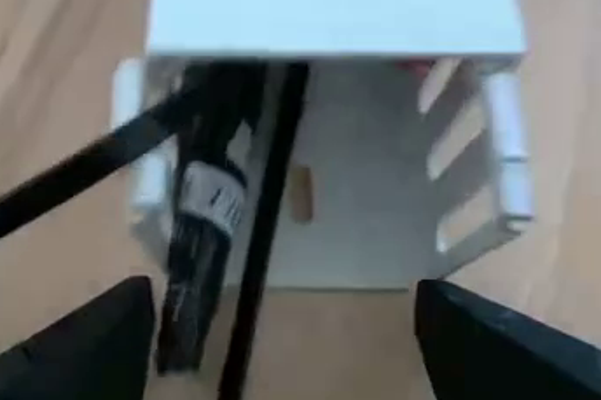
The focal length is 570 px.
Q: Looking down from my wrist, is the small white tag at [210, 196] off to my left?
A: Yes
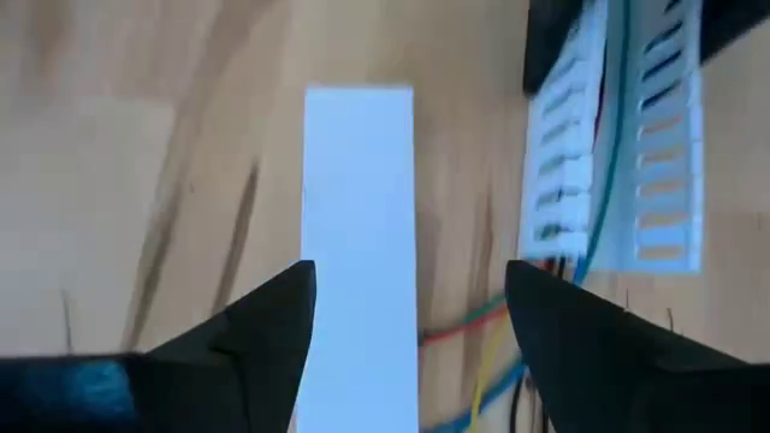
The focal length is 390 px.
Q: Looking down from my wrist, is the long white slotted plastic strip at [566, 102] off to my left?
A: No
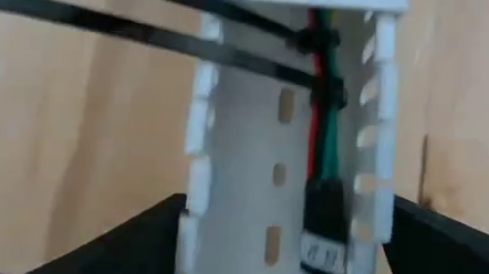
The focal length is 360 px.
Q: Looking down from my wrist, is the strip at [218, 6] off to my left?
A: Yes
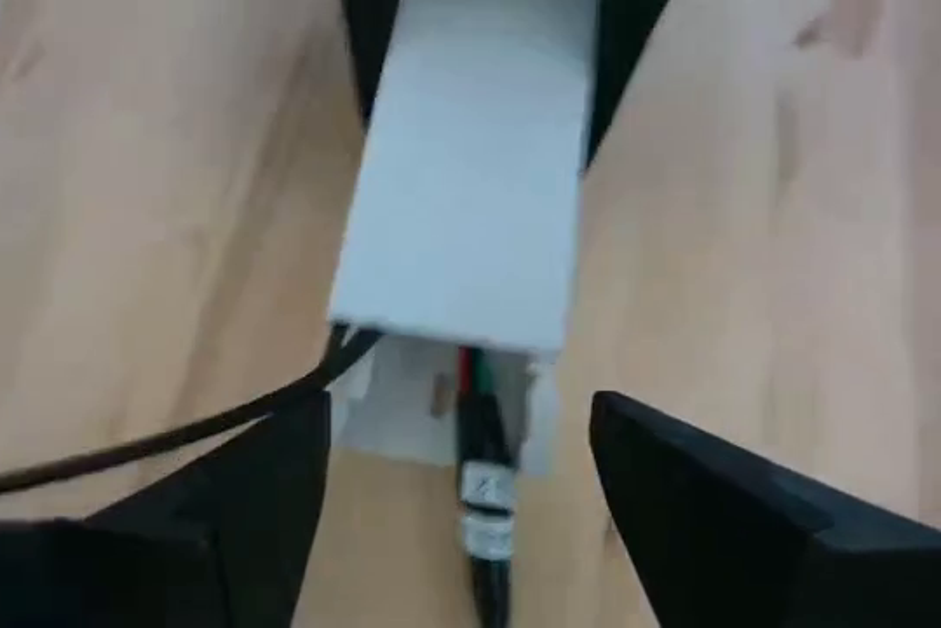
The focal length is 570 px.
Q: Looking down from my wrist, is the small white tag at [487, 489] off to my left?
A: No
